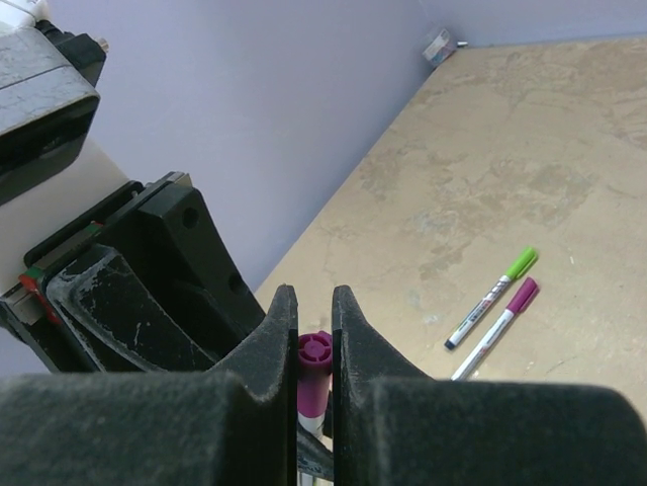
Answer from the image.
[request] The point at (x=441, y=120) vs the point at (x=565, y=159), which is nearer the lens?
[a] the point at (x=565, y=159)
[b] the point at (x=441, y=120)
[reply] [a] the point at (x=565, y=159)
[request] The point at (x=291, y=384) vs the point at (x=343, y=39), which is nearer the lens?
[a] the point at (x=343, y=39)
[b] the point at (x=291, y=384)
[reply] [b] the point at (x=291, y=384)
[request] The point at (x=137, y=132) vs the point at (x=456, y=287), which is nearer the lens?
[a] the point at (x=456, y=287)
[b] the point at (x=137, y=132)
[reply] [a] the point at (x=456, y=287)
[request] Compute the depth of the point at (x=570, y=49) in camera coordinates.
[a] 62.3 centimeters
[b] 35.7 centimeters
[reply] [a] 62.3 centimeters
